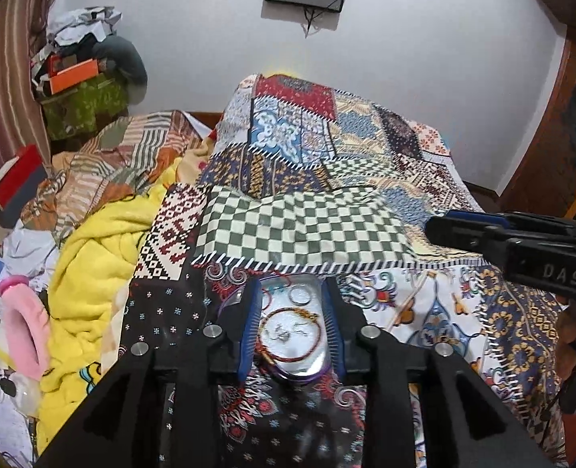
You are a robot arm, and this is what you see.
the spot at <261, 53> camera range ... 1.095 metres
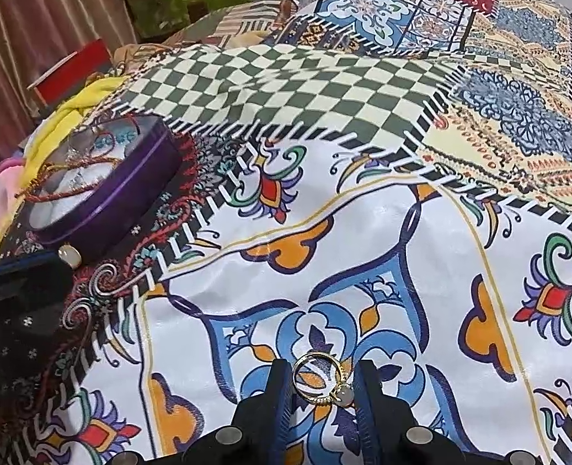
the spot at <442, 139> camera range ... 0.158 metres
